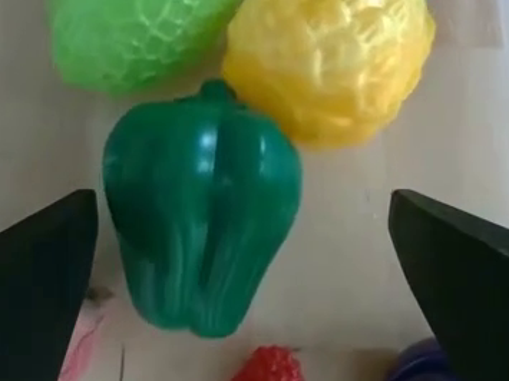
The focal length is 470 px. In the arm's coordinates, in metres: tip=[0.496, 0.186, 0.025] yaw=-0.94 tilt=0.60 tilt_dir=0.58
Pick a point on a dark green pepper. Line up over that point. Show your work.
Dark green pepper: pixel (185, 184)
Spot straight below the gripper: (255, 209)
Error right in the image ≈ -0.016 m
Error up in the image ≈ 0.003 m
Image right, in the arm's axes = (cos(yaw), sin(yaw)) = (cos(-0.94), sin(-0.94)) = (0.590, -0.808)
Image up, in the arm's axes = (-sin(yaw), cos(yaw)) = (0.808, 0.590)
Move = error right × image right + error up × image up = -0.016 × (0.590, -0.808) + 0.003 × (0.808, 0.590) = (-0.007, 0.015) m
Target = tip + move = (0.496, 0.186) + (-0.007, 0.015) = (0.489, 0.201) m
Length of the move = √((-0.007)² + 0.015²) = 0.017 m
Lined up already (within 0.02 m)? 0.017 < 0.02, so yes
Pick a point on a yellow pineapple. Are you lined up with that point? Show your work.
Yellow pineapple: pixel (339, 45)
Spot straight below the gripper: (255, 209)
Error right in the image ≈ 0.016 m
Error up in the image ≈ 0.033 m
Image right, in the arm's axes = (cos(yaw), sin(yaw)) = (cos(-0.94), sin(-0.94)) = (0.590, -0.808)
Image up, in the arm's axes = (-sin(yaw), cos(yaw)) = (0.808, 0.590)
Move = error right × image right + error up × image up = 0.016 × (0.590, -0.808) + 0.033 × (0.808, 0.590) = (0.036, 0.007) m
Target = tip + move = (0.496, 0.186) + (0.036, 0.007) = (0.532, 0.193) m
Length of the move = √(0.036² + 0.007²) = 0.037 m
Lined up (within 0.02 m)? 0.037 ≥ 0.02, so no
